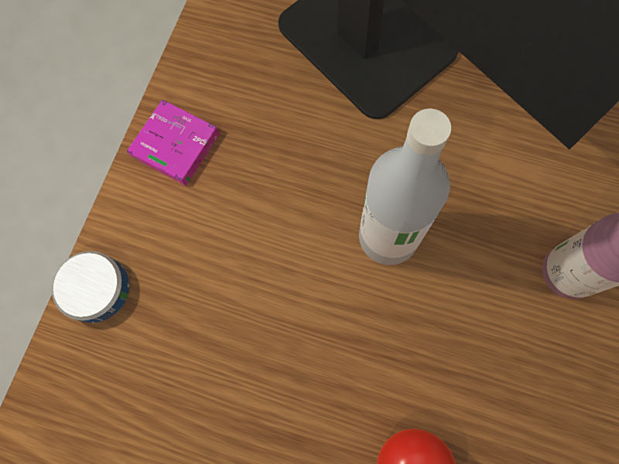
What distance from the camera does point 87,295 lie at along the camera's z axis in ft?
2.115

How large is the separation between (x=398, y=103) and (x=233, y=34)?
260mm

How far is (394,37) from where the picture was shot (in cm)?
75.3

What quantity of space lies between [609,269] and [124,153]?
1.966 ft

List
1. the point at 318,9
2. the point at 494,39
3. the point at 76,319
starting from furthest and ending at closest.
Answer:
the point at 318,9
the point at 76,319
the point at 494,39

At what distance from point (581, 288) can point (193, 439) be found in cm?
47.4

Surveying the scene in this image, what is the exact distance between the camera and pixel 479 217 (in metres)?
0.688

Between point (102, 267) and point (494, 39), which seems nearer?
point (494, 39)

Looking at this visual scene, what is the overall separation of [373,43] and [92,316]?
500 millimetres

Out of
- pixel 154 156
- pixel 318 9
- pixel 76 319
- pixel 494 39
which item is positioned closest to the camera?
pixel 494 39

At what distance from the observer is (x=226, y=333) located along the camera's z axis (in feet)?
2.168

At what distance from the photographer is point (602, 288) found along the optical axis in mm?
580

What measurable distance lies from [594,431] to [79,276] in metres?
0.627

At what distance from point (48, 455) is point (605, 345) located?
667mm

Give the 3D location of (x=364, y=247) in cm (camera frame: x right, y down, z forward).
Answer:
(6.7, 1.9, 66.7)

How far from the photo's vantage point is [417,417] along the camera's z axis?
62.6cm

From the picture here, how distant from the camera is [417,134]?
39.5 centimetres

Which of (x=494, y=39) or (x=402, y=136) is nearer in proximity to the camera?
(x=494, y=39)

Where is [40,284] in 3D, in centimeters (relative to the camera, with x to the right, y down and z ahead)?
(-81.0, 16.0, 162.7)

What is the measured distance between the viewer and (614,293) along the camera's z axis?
2.150 ft

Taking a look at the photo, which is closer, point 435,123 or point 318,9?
point 435,123

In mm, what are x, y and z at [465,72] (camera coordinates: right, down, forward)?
(215, -220, 745)

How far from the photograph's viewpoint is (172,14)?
1.872m
